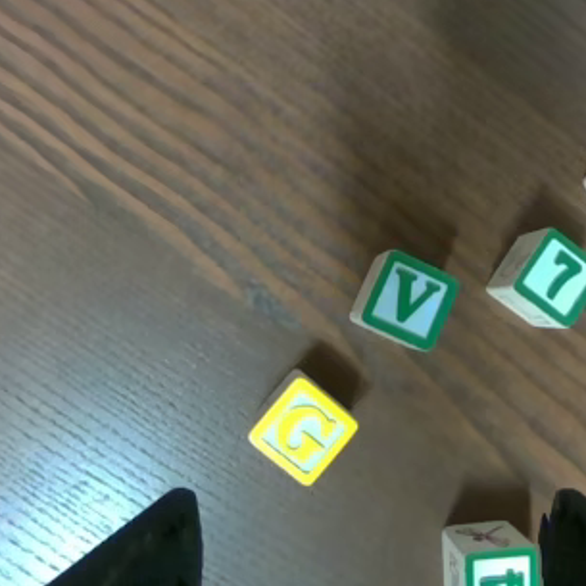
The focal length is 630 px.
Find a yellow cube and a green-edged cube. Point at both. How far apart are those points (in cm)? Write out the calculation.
Yellow cube: pixel (306, 429), depth ≈ 22.9 cm
Green-edged cube: pixel (404, 304), depth ≈ 23.5 cm
Difference in the image plane ≈ 5.8 cm
Depth difference = 23.5 - 22.9 = 0.6 cm
Total distance = √(difference in the image plane² + depth difference²) = √(5.8² + 0.6²) = 5.8 cm
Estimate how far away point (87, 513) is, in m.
0.245
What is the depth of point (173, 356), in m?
0.251
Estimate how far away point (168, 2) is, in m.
0.251
